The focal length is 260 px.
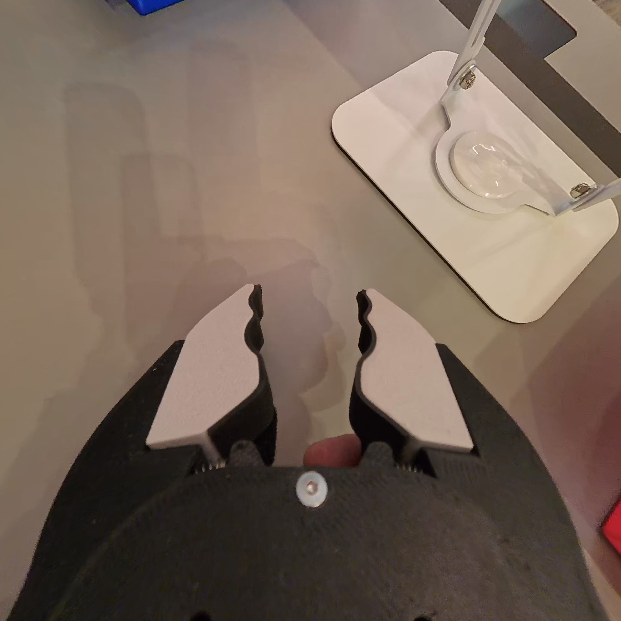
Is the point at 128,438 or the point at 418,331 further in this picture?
the point at 418,331

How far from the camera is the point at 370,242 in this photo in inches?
7.61

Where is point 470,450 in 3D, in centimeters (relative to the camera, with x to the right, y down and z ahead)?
(3.7, 3.2, 6.0)

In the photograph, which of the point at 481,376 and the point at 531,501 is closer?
the point at 531,501

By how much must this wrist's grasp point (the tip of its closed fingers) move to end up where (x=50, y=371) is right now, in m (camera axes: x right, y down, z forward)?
(-0.147, 0.045, 0.004)

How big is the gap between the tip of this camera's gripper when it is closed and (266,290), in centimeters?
4.3

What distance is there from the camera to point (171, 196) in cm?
18.1

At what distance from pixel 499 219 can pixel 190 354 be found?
24.3cm

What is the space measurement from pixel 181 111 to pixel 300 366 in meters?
0.210

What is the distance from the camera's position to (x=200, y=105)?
20.0cm

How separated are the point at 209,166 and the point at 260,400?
7.33 inches

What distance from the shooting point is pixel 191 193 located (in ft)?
0.602

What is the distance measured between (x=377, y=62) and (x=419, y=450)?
312mm

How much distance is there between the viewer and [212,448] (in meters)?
0.062

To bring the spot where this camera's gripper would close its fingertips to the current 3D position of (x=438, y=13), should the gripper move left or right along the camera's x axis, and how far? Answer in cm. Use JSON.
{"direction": "right", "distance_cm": 12.7}

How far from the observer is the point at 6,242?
0.159 metres

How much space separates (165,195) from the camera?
180 mm

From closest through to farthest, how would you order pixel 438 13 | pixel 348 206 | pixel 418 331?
pixel 418 331 < pixel 348 206 < pixel 438 13

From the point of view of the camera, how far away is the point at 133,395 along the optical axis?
2.78 inches

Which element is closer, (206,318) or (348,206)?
(206,318)

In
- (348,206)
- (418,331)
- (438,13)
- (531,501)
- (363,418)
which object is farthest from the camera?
(438,13)

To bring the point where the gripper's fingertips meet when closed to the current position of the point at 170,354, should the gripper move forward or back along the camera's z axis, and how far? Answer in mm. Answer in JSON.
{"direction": "back", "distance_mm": 59}

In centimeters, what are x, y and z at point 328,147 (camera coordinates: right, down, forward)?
(1.4, -13.0, 20.7)

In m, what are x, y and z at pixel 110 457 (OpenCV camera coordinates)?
(-0.044, 0.032, 0.057)

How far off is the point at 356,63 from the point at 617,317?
0.994 feet

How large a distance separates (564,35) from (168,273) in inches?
18.47

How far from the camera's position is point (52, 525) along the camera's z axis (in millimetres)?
47
